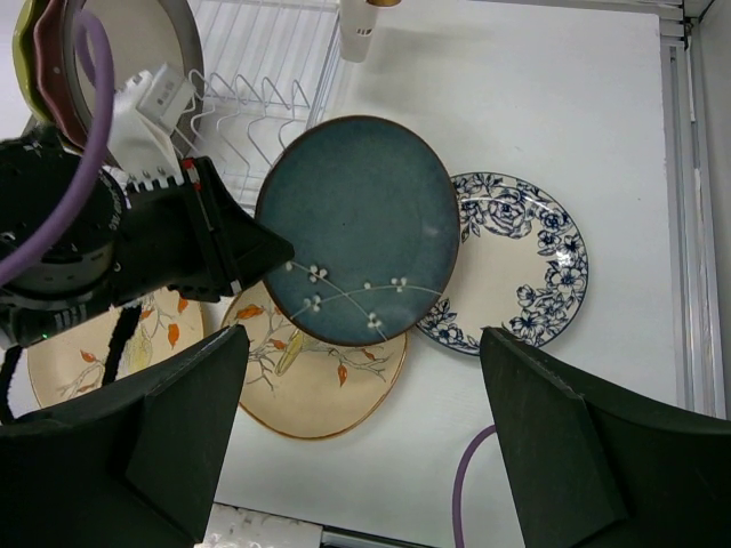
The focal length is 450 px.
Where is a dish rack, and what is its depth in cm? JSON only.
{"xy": [270, 50], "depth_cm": 63.5}
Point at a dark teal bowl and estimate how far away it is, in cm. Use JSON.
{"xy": [359, 193], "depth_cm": 43.7}
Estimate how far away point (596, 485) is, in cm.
7.4
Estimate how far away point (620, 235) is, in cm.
51.5
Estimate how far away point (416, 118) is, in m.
0.58
